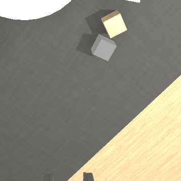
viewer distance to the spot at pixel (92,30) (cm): 36
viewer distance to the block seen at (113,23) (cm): 34
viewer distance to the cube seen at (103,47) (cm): 35
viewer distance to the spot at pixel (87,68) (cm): 39
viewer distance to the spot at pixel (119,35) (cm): 37
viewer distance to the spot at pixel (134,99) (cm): 42
